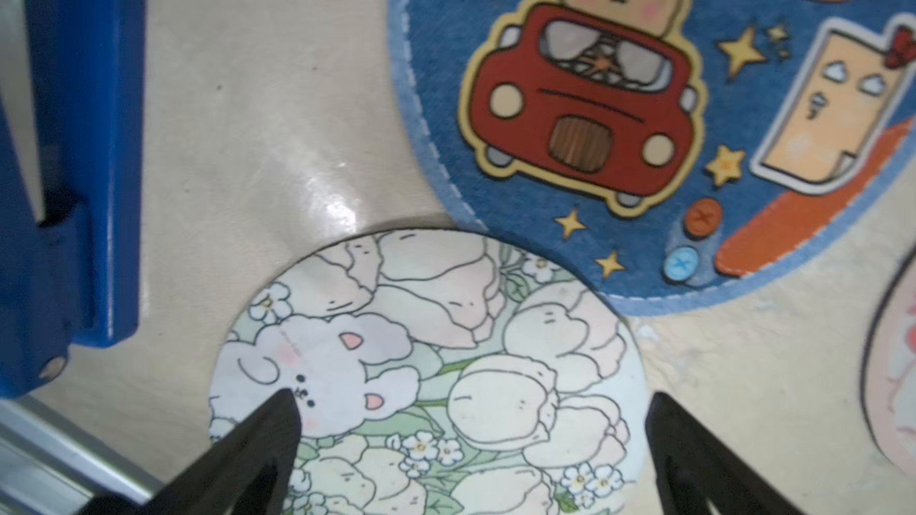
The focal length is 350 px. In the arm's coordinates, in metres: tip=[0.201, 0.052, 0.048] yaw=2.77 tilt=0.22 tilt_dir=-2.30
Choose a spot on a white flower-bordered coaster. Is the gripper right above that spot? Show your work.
White flower-bordered coaster: at (454, 361)
Going straight down, the gripper lands at: (480, 330)
Error right in the image ≈ -0.010 m
Error up in the image ≈ -0.013 m
Image right, in the arm's axes = (cos(yaw), sin(yaw)) = (cos(2.77), sin(2.77)) = (-0.932, 0.363)
Image up, in the arm's axes = (-sin(yaw), cos(yaw)) = (-0.363, -0.932)
Move = error right · image right + error up · image up = -0.010 · (-0.932, 0.363) + (-0.013) · (-0.363, -0.932) = (0.014, 0.008) m
New position = tip + move = (0.201, 0.052) + (0.014, 0.008) = (0.215, 0.060) m
Distance to move = √(0.014² + 0.008²) = 0.016 m
Lined up (within 0.02 m)? 0.016 < 0.02, so yes
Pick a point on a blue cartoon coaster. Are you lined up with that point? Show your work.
Blue cartoon coaster: at (676, 84)
Going straight down, the gripper lands at: (480, 330)
Error right in the image ≈ 0.063 m
Error up in the image ≈ 0.081 m
Image right, in the arm's axes = (cos(yaw), sin(yaw)) = (cos(2.77), sin(2.77)) = (-0.932, 0.363)
Image up, in the arm's axes = (-sin(yaw), cos(yaw)) = (-0.363, -0.932)
Move = error right · image right + error up · image up = 0.063 · (-0.932, 0.363) + 0.081 · (-0.363, -0.932) = (-0.088, -0.053) m
New position = tip + move = (0.201, 0.052) + (-0.088, -0.053) = (0.113, -0.001) m
Distance to move = √((-0.088)² + (-0.053)²) = 0.103 m
Lined up (within 0.02 m)? 0.103 ≥ 0.02, so no
